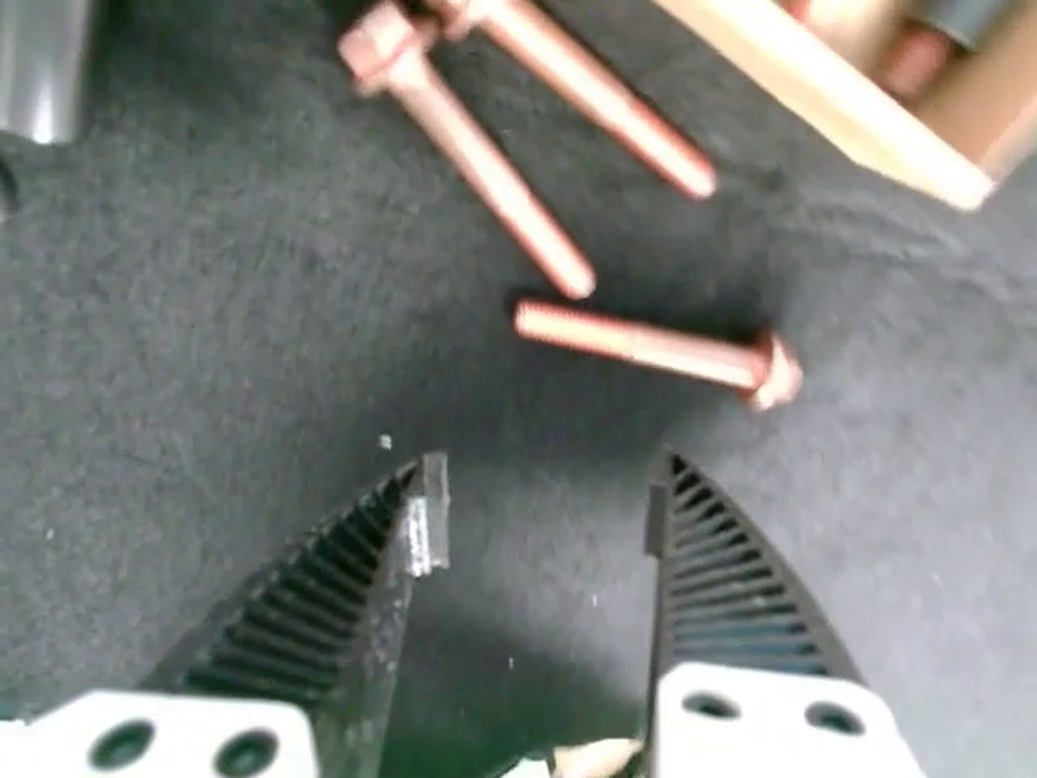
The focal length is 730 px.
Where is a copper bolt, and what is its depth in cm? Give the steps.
Pixel: (765, 371)
Opposite edges: (538, 341), (800, 376)
Size in pixels = √((800 - 538)² + (376 - 341)²) = 264 px
Real size ≈ 6.6 cm
Distance = focal length · real size / size in pixels = 730 · 6.6 / 264 = 18.2 cm
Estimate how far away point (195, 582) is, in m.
0.205
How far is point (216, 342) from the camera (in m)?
0.177
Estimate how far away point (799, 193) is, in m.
0.169
